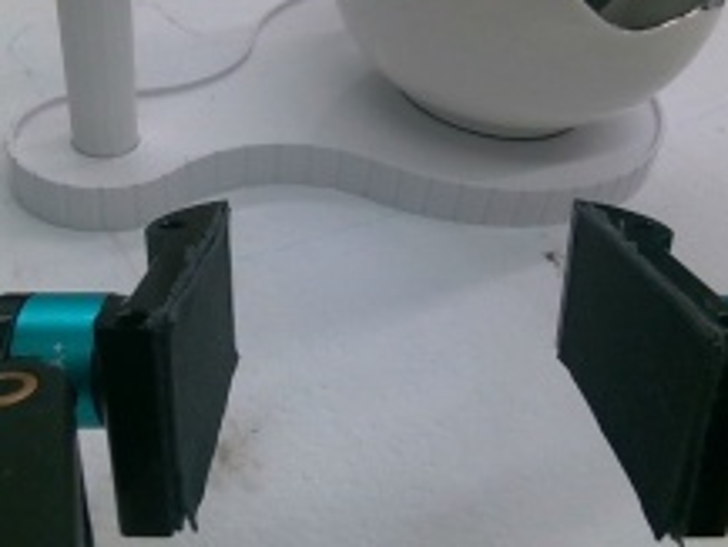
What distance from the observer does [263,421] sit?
0.569 ft

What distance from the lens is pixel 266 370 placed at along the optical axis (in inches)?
7.26

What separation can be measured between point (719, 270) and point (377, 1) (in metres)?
0.143

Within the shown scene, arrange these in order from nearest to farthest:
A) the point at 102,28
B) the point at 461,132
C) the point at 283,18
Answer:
the point at 102,28
the point at 461,132
the point at 283,18

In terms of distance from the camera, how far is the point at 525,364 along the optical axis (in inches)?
7.93

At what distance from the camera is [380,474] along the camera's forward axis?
0.553ft

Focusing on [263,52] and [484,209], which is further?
[263,52]

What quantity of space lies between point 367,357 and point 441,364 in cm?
2.0

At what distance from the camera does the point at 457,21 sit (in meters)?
0.211

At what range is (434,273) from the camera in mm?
222

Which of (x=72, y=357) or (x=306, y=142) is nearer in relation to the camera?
(x=72, y=357)

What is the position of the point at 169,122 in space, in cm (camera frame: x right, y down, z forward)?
(-6.5, -5.0, 23.8)

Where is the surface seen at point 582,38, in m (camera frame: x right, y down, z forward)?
(0.062, -0.067, 0.208)

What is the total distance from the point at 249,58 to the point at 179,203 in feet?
0.280

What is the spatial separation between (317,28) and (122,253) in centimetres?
14.9

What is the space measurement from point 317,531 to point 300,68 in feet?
0.596

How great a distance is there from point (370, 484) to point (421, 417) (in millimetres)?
24

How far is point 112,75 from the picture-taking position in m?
0.205

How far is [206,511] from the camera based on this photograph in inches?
6.10

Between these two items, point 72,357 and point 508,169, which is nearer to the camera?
point 72,357

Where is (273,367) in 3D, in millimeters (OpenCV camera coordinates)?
(-23, 24, 186)

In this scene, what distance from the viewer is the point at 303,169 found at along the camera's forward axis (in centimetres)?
24.2

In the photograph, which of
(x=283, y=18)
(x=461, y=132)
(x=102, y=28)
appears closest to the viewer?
(x=102, y=28)
